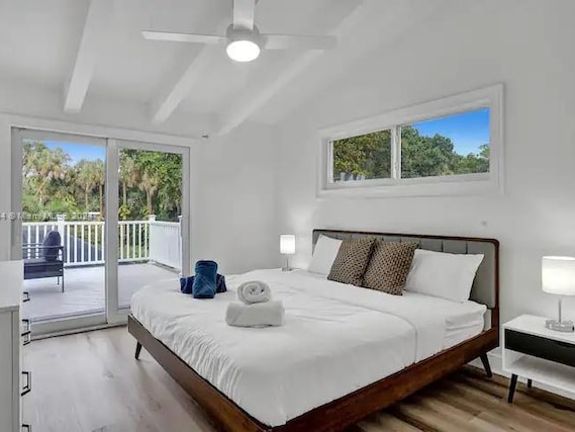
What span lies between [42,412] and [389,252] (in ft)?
9.10

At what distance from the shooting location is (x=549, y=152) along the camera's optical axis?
2908 millimetres

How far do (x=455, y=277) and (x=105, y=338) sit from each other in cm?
330

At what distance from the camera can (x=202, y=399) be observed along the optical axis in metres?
2.10

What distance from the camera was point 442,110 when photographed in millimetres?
3562

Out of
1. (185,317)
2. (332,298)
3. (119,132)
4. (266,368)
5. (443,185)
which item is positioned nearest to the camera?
(266,368)

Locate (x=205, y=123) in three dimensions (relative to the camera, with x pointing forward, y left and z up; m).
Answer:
(4.90, 1.04, 1.16)

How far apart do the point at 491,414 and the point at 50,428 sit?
2680 millimetres

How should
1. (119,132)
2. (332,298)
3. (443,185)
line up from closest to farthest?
(332,298), (443,185), (119,132)

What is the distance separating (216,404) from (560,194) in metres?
2.72

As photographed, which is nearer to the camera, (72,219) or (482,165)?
(482,165)

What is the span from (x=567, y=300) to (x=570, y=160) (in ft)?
3.27

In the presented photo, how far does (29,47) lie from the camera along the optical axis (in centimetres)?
324

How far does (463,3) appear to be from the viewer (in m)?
3.29

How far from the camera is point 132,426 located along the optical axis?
7.44 ft

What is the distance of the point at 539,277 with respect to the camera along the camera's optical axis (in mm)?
2954

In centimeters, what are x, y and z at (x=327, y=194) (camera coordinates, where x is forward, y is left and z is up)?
(472, -49, 26)

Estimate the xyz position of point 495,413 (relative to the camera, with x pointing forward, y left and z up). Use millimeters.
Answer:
(2505, -1320, -1251)

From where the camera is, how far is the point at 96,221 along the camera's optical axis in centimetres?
421

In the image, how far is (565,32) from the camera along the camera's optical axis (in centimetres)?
281

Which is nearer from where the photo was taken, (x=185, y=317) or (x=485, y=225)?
(x=185, y=317)

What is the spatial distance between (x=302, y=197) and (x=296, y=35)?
269cm

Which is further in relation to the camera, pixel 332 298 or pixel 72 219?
pixel 72 219
